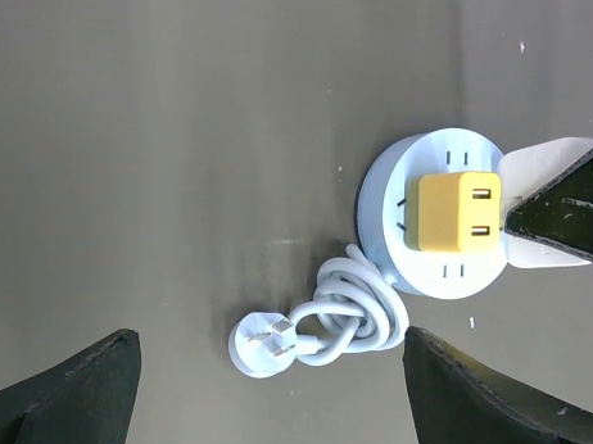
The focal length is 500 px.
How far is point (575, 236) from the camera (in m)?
0.236
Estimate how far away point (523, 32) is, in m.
0.328
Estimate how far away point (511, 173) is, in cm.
27.2
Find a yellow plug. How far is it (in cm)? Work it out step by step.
Location: (456, 211)
Endpoints: (408, 212), (499, 212)
Size in pixels = 499 − 408 = 91 px
Actual size ≈ 4.7 cm
Depth = focal length × actual size / size in pixels = 500 × 4.7 / 91 = 25.8 cm
